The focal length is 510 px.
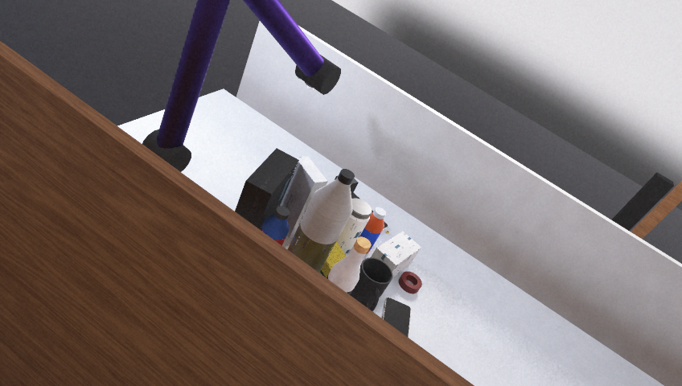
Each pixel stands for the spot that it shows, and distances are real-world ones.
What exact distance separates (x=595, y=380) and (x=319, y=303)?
3.505ft

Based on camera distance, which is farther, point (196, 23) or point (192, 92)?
point (192, 92)

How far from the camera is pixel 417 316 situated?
122.8 cm

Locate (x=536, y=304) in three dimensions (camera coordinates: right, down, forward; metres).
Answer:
(0.558, 0.317, 1.450)

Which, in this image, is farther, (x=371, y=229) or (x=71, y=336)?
(x=371, y=229)

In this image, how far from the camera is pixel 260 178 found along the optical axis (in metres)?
1.078

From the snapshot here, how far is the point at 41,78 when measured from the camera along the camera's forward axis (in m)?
0.632

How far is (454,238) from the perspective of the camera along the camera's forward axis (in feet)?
5.383

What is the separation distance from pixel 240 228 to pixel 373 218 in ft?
2.399

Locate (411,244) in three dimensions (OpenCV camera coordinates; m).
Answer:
(0.182, 0.132, 1.314)

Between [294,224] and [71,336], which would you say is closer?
[71,336]

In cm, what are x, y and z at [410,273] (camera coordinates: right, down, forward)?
(17.9, 20.8, 130.8)

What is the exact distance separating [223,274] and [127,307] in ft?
0.726

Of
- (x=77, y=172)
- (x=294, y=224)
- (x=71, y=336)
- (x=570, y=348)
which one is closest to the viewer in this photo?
(x=77, y=172)

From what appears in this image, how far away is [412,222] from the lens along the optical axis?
1520mm

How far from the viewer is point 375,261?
1178 millimetres

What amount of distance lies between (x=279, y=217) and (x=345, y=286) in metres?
0.205

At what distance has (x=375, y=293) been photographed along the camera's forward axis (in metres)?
1.112

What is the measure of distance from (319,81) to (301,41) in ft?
0.343

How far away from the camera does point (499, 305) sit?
1380mm

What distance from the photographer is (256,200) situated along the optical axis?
1.072 metres

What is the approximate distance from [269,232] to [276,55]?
0.792 metres

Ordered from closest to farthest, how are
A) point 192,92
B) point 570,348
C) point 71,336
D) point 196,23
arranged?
point 71,336 < point 196,23 < point 192,92 < point 570,348
